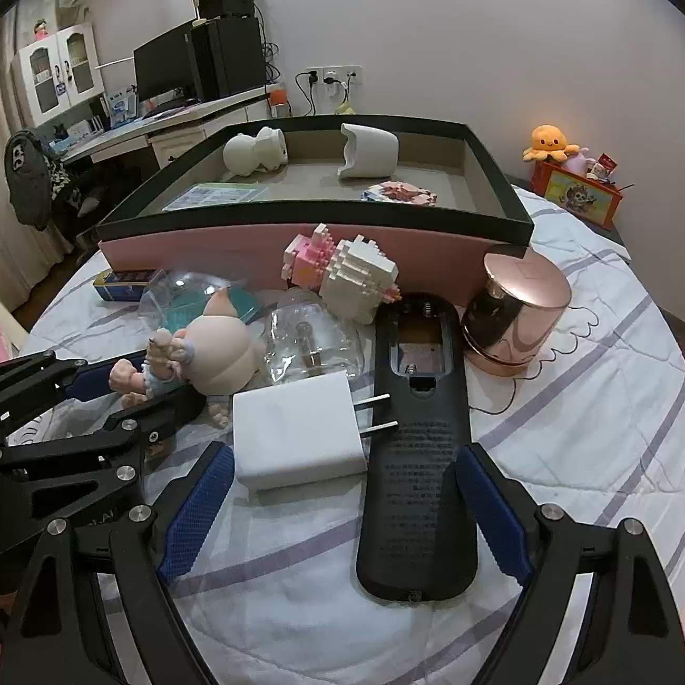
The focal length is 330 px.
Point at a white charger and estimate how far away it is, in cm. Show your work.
Location: (295, 433)
Endpoints: (303, 379), (322, 479)
Size in the image = √((322 - 303)² + (479 - 379)²) = 102 px
Real size ≈ 3.9 cm
Distance from the camera = focal length × real size / size in the image = 330 × 3.9 / 102 = 12.6 cm
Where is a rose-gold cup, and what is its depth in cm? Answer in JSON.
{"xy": [508, 320], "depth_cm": 12.7}
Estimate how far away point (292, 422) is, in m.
0.12
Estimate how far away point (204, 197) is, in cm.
21.2
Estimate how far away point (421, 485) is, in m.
0.11
